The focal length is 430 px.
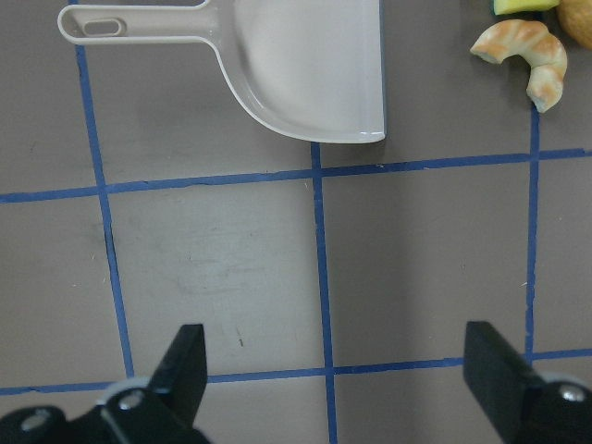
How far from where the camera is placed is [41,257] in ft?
1.611

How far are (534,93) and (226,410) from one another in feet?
1.635

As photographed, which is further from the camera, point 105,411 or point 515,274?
point 515,274

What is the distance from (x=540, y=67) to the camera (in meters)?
0.440

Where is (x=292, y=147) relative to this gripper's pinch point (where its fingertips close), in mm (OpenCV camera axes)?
(-23, -118, 310)

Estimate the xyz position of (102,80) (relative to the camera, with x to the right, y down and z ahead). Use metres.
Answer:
(-0.213, -0.148, 0.456)

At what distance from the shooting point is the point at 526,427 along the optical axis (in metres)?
0.078

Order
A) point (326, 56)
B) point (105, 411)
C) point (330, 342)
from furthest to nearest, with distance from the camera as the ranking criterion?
1. point (330, 342)
2. point (326, 56)
3. point (105, 411)

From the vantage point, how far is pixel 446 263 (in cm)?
49.4

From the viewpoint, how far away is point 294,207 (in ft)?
1.579

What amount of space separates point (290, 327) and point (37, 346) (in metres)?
0.302

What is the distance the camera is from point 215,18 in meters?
0.397

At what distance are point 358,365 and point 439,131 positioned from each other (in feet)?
0.938

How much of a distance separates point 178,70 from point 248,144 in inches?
4.15

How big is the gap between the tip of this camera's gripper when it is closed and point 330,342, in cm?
36.8

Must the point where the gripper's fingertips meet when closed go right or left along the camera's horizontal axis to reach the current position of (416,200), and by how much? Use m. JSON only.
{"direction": "right", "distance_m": 0.114}

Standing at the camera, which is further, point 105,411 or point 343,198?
point 343,198

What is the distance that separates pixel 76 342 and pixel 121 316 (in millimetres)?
65

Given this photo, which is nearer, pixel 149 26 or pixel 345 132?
pixel 149 26

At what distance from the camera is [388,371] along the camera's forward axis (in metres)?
0.518

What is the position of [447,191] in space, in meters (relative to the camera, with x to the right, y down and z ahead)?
(0.159, -0.033, 0.479)

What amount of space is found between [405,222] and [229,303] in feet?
0.727

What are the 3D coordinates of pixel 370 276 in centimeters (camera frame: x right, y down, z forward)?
(7.6, 6.3, 49.6)

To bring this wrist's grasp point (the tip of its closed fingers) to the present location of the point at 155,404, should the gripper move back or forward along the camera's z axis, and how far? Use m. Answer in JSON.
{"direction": "back", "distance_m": 0.064}

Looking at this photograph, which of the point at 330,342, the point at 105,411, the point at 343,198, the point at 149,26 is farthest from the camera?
the point at 330,342

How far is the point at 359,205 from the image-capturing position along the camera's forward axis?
0.481 meters

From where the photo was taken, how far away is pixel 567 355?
1.692 ft
